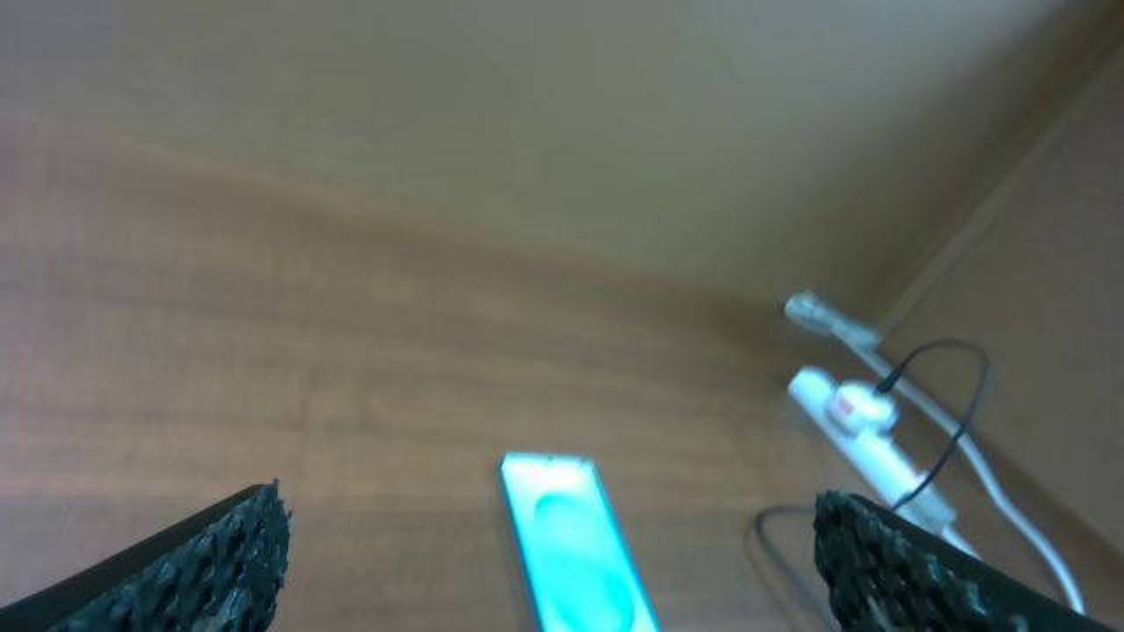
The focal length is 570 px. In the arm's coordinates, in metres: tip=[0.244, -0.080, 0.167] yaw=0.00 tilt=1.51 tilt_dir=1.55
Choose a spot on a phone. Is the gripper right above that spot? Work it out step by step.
Phone: pixel (587, 588)
Where the gripper would land: below the picture
Offset right in the picture ≈ 0.097 m
Offset up in the picture ≈ 0.129 m
Picture right, in the arm's axes = (cos(yaw), sin(yaw)) = (cos(0.00), sin(0.00)) = (1.000, 0.000)
Picture up, in the arm's axes = (-sin(yaw), cos(yaw)) = (0.000, 1.000)
Move = offset right · picture right + offset up · picture up = 0.097 · (1.000, 0.000) + 0.129 · (0.000, 1.000) = (0.097, 0.129) m
Target = tip + move = (0.244, -0.080) + (0.097, 0.129) = (0.341, 0.049) m
Length of the move = √(0.097² + 0.129²) = 0.161 m
Lined up (within 0.02 m)? 0.161 ≥ 0.02, so no
